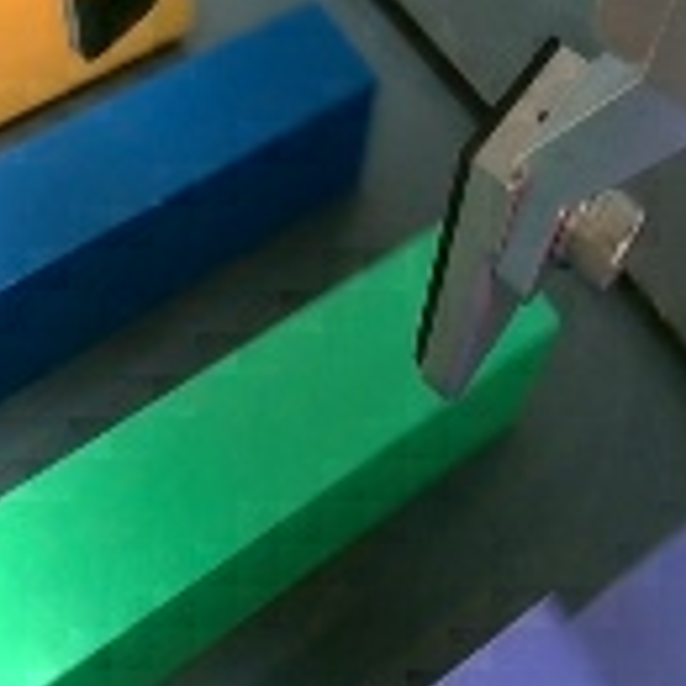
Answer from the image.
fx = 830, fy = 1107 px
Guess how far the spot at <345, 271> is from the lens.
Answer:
I'd estimate 283 mm.
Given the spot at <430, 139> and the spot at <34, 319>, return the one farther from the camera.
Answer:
Probably the spot at <430, 139>.
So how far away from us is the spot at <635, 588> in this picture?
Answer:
The spot at <635, 588> sits about 169 mm away.
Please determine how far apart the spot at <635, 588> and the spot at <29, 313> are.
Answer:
Estimated: 162 mm.
